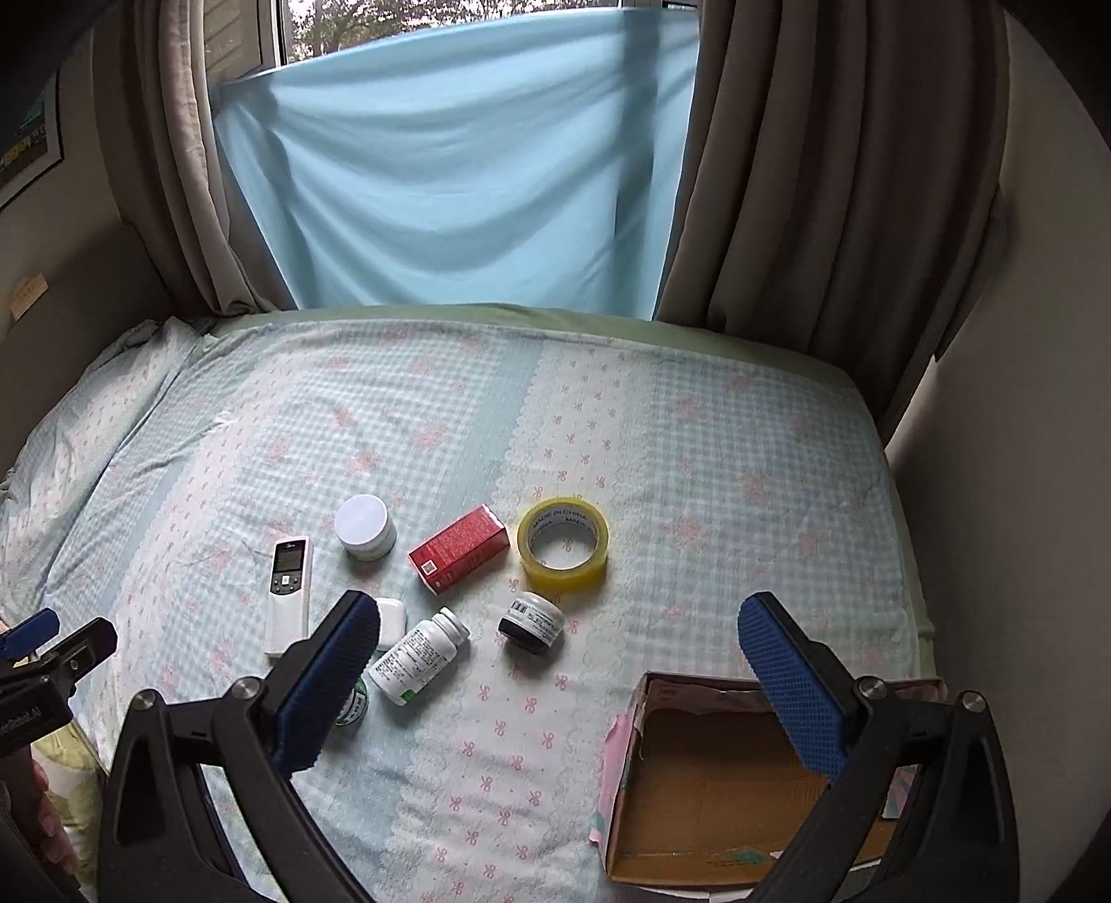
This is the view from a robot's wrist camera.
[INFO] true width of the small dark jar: 0.06 metres
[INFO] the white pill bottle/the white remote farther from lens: the white remote
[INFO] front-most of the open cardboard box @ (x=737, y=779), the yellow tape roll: the open cardboard box
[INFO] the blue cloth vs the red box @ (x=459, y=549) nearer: the red box
